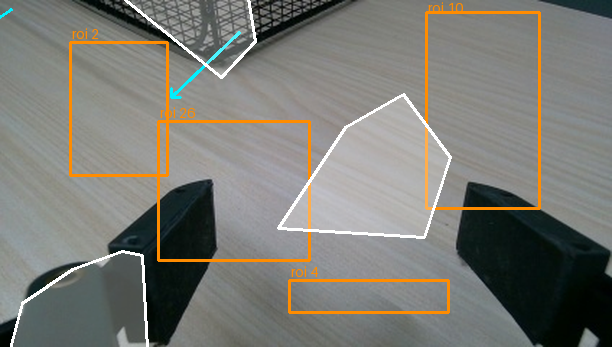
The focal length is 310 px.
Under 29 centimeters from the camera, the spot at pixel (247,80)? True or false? True.
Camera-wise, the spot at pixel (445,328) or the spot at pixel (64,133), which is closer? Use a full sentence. Of the spot at pixel (64,133) and the spot at pixel (445,328), the one nearer the lens is the spot at pixel (445,328).
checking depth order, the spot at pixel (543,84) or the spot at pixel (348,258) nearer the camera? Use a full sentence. Of the spot at pixel (543,84) and the spot at pixel (348,258), nearest the camera position is the spot at pixel (348,258).
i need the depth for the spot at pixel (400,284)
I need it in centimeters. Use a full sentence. The distance between the lens and the spot at pixel (400,284) is 12.3 centimeters.
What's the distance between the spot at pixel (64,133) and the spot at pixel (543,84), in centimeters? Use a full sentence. The spot at pixel (64,133) and the spot at pixel (543,84) are 31.4 centimeters apart.
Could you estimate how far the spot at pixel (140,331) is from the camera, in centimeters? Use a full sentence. From the lens, the spot at pixel (140,331) is about 6.5 centimeters away.
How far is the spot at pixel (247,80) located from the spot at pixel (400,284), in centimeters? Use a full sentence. In the real scene, the spot at pixel (247,80) and the spot at pixel (400,284) are separated by 15.6 centimeters, point to point.
